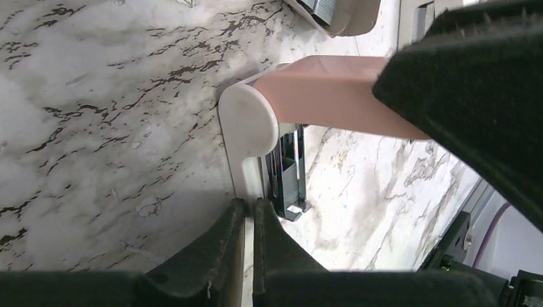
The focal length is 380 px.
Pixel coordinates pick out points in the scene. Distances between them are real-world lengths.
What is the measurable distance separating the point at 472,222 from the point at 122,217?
0.478m

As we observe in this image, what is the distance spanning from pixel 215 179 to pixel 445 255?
33.7 cm

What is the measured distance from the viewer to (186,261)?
0.273ft

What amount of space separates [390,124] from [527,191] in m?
0.035

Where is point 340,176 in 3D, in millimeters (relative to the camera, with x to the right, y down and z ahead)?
(38, 13, 212)

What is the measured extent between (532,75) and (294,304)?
6.3 centimetres

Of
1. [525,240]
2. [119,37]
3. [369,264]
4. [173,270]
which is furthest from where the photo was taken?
[525,240]

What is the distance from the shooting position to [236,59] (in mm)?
138

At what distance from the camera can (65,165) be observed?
0.100 meters

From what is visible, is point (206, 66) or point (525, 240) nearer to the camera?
point (206, 66)

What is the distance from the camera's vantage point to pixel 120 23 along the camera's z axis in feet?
0.341

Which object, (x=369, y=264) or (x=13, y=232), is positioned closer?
(x=13, y=232)

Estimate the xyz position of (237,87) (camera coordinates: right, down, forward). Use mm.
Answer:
(-11, -22, 125)

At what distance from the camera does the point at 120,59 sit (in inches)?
4.17

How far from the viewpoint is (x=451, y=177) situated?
0.380m

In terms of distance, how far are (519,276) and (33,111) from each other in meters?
0.398

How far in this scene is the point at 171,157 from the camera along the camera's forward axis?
12.5cm

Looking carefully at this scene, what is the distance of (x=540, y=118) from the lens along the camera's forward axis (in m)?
0.070

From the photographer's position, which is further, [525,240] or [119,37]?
[525,240]

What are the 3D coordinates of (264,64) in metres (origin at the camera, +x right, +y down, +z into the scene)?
(-0.003, -0.035, 0.149)

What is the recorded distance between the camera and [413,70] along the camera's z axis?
0.080m

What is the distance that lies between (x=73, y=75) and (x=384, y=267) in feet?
0.855

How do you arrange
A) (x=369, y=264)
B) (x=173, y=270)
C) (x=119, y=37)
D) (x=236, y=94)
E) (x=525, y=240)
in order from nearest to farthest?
(x=173, y=270) < (x=119, y=37) < (x=236, y=94) < (x=369, y=264) < (x=525, y=240)
